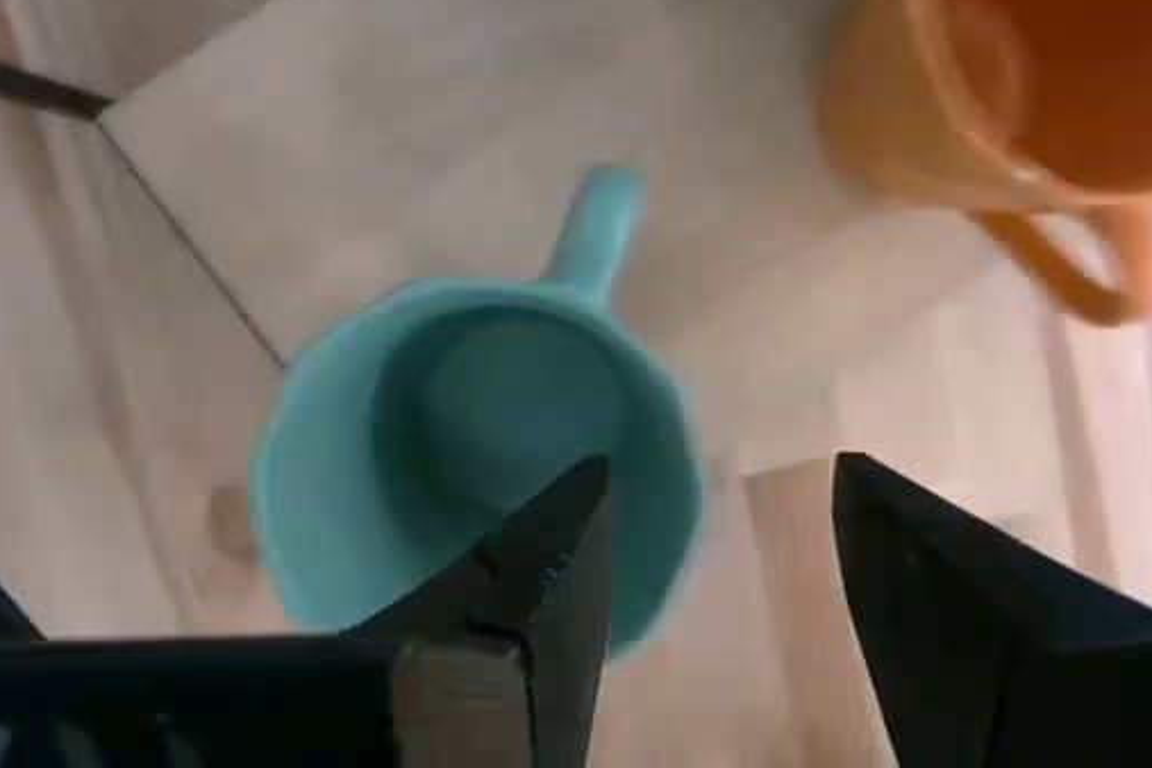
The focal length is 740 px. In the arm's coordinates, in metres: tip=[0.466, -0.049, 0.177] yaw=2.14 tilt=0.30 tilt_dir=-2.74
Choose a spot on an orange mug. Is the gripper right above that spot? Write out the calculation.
Orange mug: pixel (1080, 64)
Spot straight below the gripper: (704, 441)
Offset right in the picture: about 0.119 m
Offset up in the picture: about 0.101 m
Picture right, in the arm's axes = (cos(yaw), sin(yaw)) = (cos(2.14), sin(2.14)) = (-0.539, 0.842)
Picture up, in the arm's axes = (-sin(yaw), cos(yaw)) = (-0.842, -0.539)
Move = offset right * picture right + offset up * picture up = 0.119 * (-0.539, 0.842) + 0.101 * (-0.842, -0.539) = (-0.149, 0.046) m
Goal = tip + move = (0.466, -0.049) + (-0.149, 0.046) = (0.317, -0.003) m
Distance to move = sqrt((-0.149)^2 + 0.046^2) = 0.156 m
Lined up (within 0.02 m)? 0.156 >= 0.02, so no
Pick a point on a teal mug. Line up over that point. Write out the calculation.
Teal mug: pixel (478, 462)
Spot straight below the gripper: (704, 441)
Offset right in the picture: about -0.054 m
Offset up in the picture: about -0.013 m
Picture right, in the arm's axes = (cos(yaw), sin(yaw)) = (cos(2.14), sin(2.14)) = (-0.539, 0.842)
Picture up, in the arm's axes = (-sin(yaw), cos(yaw)) = (-0.842, -0.539)
Move = offset right * picture right + offset up * picture up = -0.054 * (-0.539, 0.842) + (-0.013) * (-0.842, -0.539) = (0.040, -0.038) m
Goal = tip + move = (0.466, -0.049) + (0.040, -0.038) = (0.506, -0.087) m
Distance to move = sqrt(0.040^2 + (-0.038)^2) = 0.055 m
Lined up already (within 0.02 m)? 0.055 >= 0.02, so no
